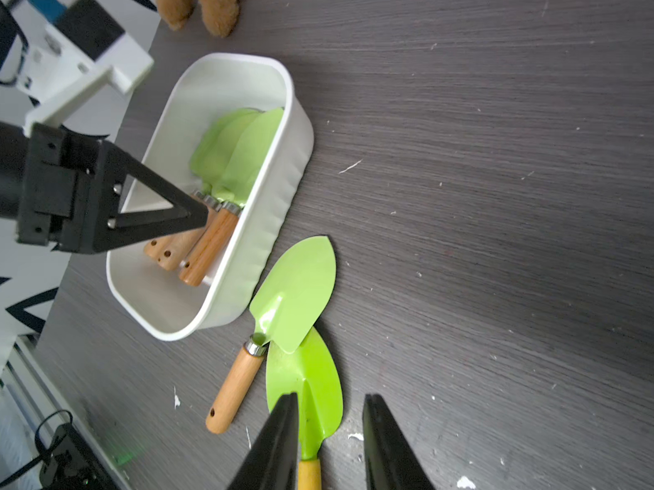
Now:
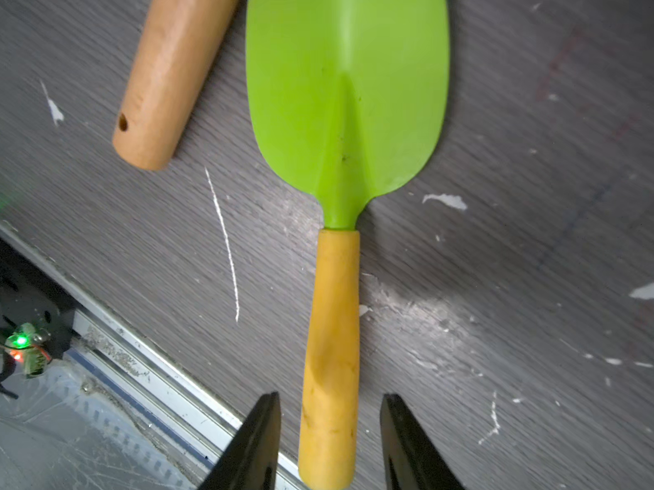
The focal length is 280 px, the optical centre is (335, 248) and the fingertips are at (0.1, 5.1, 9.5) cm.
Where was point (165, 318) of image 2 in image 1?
out of view
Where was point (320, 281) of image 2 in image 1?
out of view
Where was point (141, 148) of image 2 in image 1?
[218, 424]
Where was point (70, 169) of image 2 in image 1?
[175, 433]
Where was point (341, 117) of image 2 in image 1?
[305, 400]
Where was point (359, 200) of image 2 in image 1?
[317, 441]
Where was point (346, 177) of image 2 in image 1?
[309, 429]
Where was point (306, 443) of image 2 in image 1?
out of view
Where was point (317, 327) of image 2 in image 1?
out of view
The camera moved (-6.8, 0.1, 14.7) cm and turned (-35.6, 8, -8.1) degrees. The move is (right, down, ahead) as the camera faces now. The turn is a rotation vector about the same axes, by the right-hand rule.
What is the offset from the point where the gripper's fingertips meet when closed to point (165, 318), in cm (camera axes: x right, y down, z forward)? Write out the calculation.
Match in image 1: out of view, so can't triangulate
Depth by eye ≈ 17.9 cm
Right of the camera ≈ -10.8 cm
Down from the camera ≈ 4.2 cm
Offset = (right, down, depth) − fingertips = (-10.8, 4.2, 17.9) − (0.1, 5.1, 9.5) = (-10.9, -0.9, 8.4) cm
Would the fingertips close on that exact spot? no
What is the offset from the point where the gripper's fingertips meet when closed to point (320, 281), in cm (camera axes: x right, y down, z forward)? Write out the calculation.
Match in image 1: out of view, so can't triangulate
Depth by eye ≈ 10.9 cm
Right of the camera = (x − centre x) × depth ÷ focal length = (320 − 335) × 10.9 ÷ 280 = -0.6 cm
Down from the camera = (y − centre y) × depth ÷ focal length = (281 − 248) × 10.9 ÷ 280 = 1.3 cm
Offset = (right, down, depth) − fingertips = (-0.6, 1.3, 10.9) − (0.1, 5.1, 9.5) = (-0.7, -3.8, 1.4) cm
Would the fingertips close on that exact spot? no
